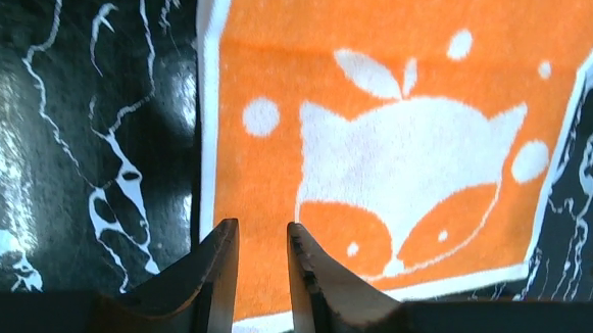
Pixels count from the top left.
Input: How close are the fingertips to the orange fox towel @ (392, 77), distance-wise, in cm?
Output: 11.3
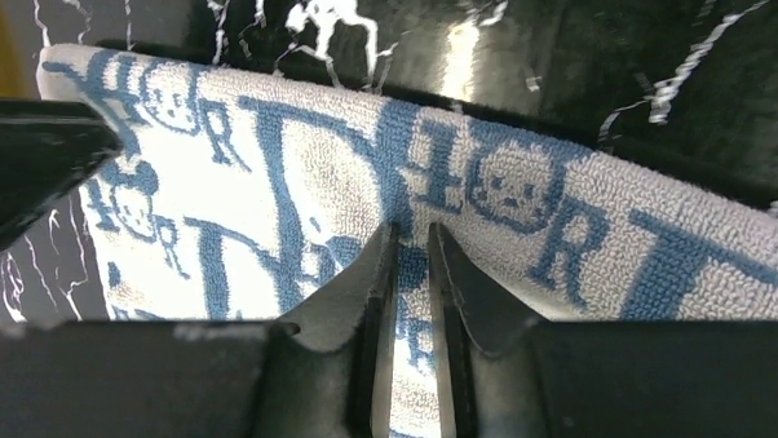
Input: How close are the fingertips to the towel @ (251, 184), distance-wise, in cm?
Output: 5.8
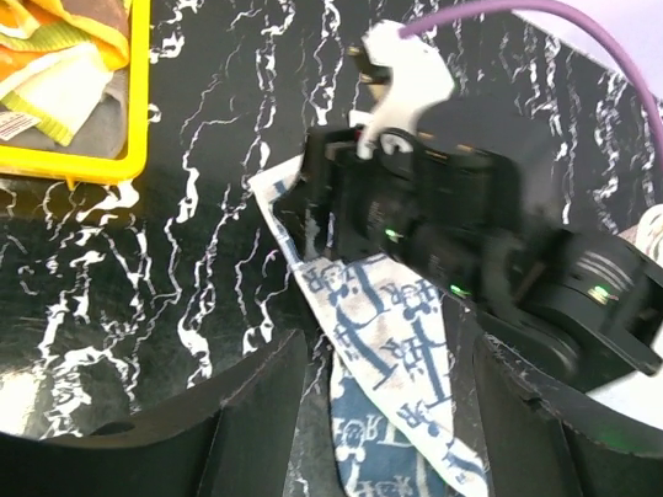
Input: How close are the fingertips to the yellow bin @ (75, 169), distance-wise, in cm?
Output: 30.1
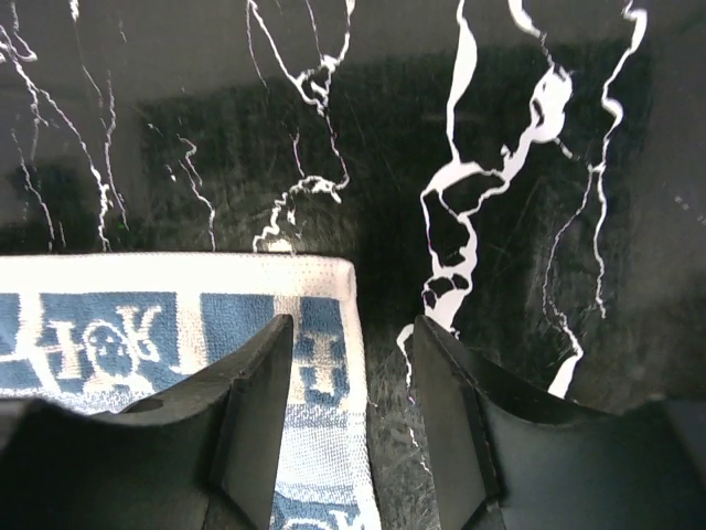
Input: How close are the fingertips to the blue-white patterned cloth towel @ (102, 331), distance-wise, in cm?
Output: 10.5
